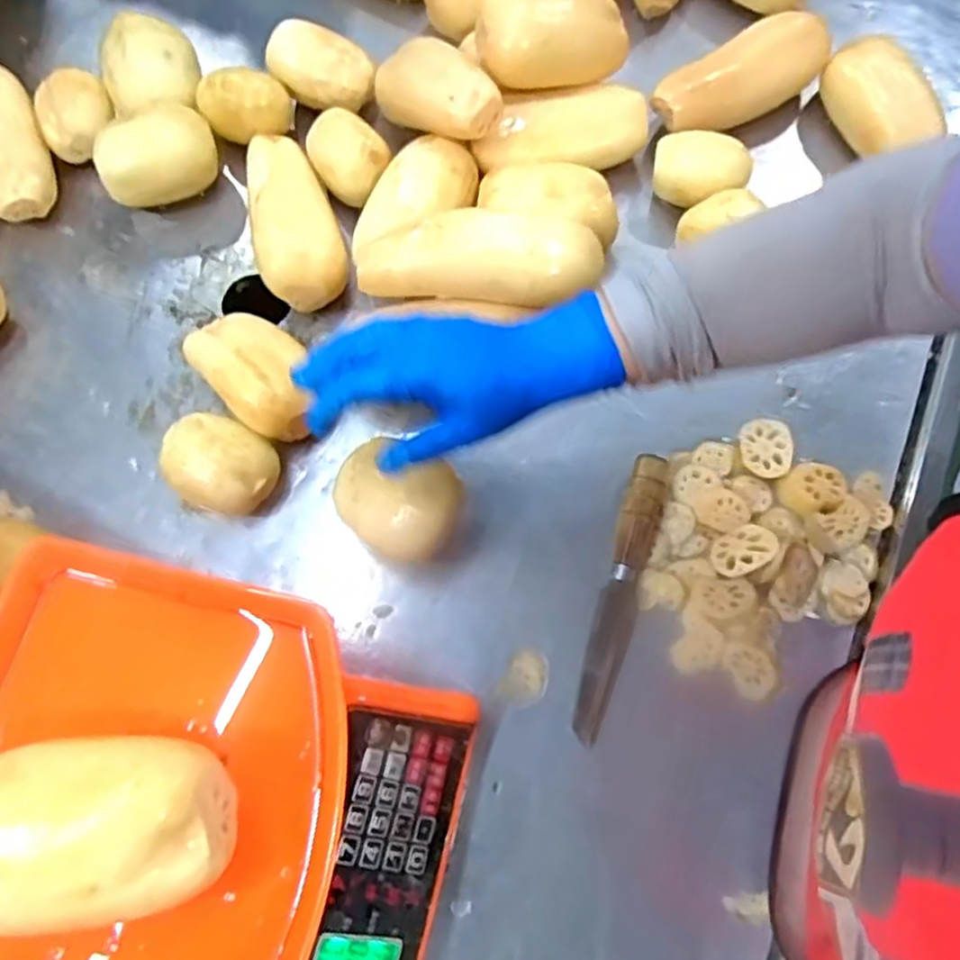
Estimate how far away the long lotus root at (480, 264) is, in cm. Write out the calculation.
Edges: (362, 249), (604, 267)
True span ≈ 17.9 cm
Span in the image = sqrt((604 - 362)^2 + (267 - 249)^2) = 243 px
Focal length ≈ 720 px
Distance = focal length * true span / span in the image = 720 * 17.9 / 243 = 53.0 cm
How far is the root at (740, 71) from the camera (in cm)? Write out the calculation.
Edges: (665, 126), (827, 28)
True span ≈ 16.5 cm
Span in the image = sqrt((827 - 665)^2 + (126 - 28)^2) = 189 px
Distance = focal length * true span / span in the image = 720 * 16.5 / 189 = 62.9 cm
